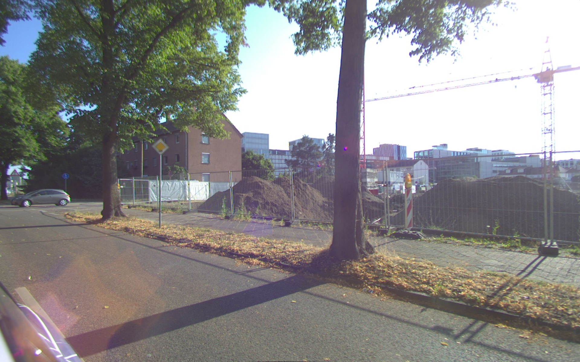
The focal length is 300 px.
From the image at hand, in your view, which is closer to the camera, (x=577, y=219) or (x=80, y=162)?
(x=577, y=219)

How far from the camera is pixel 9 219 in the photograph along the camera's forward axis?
1449 cm

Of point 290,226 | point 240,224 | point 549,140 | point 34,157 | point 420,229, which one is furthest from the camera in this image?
point 549,140

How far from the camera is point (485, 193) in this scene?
14.5 metres

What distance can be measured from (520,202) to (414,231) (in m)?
9.19

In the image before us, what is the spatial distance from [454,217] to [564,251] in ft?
28.4

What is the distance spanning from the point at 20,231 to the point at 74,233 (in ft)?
6.82

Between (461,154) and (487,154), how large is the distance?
51 centimetres

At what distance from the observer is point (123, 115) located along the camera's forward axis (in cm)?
1196

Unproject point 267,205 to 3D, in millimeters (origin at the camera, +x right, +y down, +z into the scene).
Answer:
(-1210, 1715, 20389)

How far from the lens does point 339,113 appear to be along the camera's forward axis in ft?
17.5

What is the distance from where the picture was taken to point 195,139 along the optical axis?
135 feet

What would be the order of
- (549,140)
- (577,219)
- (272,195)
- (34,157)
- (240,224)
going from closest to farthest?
(240,224) < (577,219) < (272,195) < (34,157) < (549,140)

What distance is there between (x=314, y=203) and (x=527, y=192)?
12.7 metres

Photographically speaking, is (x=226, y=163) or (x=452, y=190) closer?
(x=452, y=190)

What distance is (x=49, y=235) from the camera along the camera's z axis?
947 cm

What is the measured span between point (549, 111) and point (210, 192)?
8107 cm

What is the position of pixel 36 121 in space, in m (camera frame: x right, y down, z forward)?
(-31.26, -7.12, 37.87)

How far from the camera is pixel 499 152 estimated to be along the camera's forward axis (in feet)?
21.7

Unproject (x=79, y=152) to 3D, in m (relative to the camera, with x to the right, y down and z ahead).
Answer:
(-26.86, -3.53, 39.23)

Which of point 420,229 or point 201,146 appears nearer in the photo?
point 420,229

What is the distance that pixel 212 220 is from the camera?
41.3 feet

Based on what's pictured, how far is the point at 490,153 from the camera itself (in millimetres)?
6697
